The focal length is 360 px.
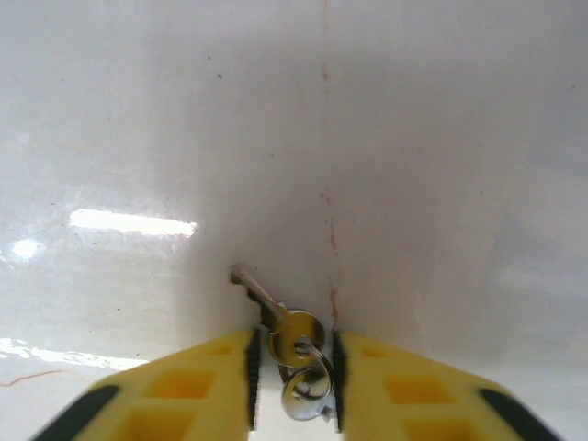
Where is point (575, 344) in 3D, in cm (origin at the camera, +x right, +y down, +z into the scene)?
(7.2, 3.1, 9.0)

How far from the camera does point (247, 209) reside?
0.263 feet

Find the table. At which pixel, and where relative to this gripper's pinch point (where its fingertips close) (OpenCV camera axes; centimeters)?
(441, 138), offset (2.9, -5.0, -2.1)

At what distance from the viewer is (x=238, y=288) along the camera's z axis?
8.7 cm

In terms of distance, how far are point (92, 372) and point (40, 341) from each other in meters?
0.016

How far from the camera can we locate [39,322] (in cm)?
9.3

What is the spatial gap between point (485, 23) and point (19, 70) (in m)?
0.090

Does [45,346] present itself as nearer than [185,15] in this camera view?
No

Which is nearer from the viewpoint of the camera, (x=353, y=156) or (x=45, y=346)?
(x=353, y=156)

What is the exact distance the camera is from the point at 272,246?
0.083m

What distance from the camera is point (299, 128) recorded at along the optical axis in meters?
0.073

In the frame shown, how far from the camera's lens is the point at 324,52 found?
2.68 inches

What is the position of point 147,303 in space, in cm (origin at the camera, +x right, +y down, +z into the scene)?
(-3.6, 2.1, 9.0)

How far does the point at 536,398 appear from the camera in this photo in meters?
0.097

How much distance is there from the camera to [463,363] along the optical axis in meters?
0.094

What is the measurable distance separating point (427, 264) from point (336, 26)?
0.178ft

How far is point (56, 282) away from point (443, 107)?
0.097 m

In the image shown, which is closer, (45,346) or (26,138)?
(26,138)

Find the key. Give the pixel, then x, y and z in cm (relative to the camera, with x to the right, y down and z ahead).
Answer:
(276, 317), at (-0.4, 2.4, 8.8)
